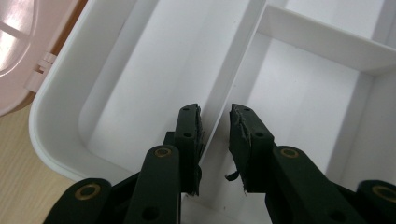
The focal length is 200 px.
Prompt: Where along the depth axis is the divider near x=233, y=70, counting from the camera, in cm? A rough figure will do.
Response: 12

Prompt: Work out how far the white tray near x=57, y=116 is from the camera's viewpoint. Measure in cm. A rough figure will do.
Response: 10

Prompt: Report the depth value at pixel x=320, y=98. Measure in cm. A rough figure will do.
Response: 12

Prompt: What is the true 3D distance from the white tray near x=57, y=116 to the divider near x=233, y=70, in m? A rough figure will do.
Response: 0.10

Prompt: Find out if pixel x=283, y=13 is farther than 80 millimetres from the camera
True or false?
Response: True.

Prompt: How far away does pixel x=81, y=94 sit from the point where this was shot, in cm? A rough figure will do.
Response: 11

